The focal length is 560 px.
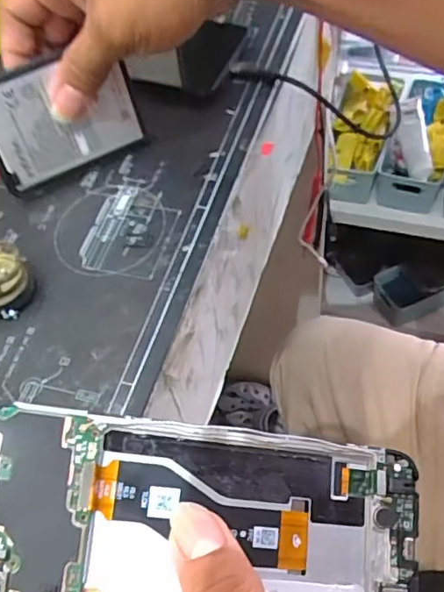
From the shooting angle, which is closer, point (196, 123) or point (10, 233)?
point (10, 233)

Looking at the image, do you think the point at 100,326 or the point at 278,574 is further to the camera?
the point at 100,326

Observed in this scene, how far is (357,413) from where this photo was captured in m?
0.515

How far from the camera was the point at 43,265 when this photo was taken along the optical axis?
14.16 inches

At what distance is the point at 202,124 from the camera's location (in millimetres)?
418

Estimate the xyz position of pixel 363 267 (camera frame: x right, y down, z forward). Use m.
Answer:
(0.297, -0.049, 1.217)

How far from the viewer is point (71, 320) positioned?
0.332 metres

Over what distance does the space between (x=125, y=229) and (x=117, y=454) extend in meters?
0.208

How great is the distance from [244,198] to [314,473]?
0.242 meters

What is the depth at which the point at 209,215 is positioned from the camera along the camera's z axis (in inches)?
14.59

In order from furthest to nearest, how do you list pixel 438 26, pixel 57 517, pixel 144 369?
1. pixel 438 26
2. pixel 144 369
3. pixel 57 517

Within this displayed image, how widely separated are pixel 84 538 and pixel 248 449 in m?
0.065

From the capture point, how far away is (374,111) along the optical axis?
1.073 metres

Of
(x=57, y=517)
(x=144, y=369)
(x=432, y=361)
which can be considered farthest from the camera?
(x=432, y=361)

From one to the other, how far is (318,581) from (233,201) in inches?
10.18

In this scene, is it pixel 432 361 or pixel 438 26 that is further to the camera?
pixel 432 361

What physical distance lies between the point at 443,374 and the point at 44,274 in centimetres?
34.4

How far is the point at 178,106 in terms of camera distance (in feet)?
1.433

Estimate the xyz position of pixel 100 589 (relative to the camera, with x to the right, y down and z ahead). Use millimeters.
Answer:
(-40, 95, 166)

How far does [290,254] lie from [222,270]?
549mm

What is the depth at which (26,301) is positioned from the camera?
34.2 cm

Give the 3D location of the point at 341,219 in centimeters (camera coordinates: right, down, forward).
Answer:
(20.8, -12.0, 103.1)

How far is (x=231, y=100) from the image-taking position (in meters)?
0.430
